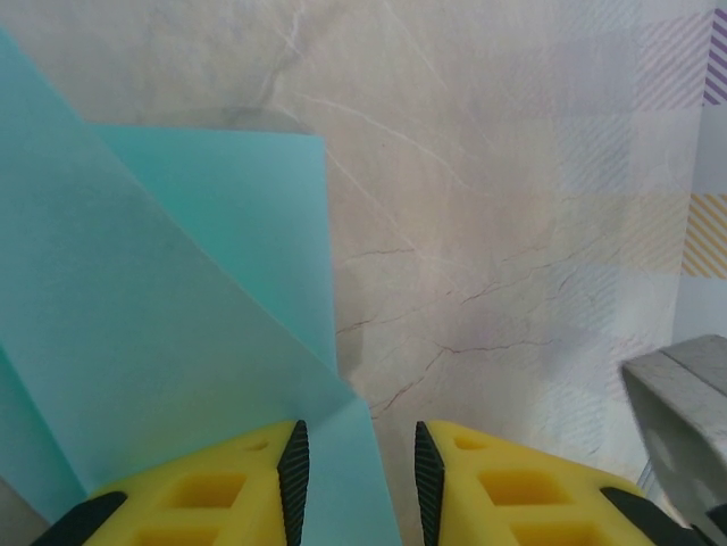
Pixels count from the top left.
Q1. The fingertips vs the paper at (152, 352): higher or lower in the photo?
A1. In the photo, the fingertips appear lower than the paper at (152, 352).

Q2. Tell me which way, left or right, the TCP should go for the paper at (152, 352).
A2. Left, that's it.

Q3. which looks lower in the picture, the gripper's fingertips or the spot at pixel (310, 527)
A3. In the picture, the spot at pixel (310, 527) appears lower than the gripper's fingertips.

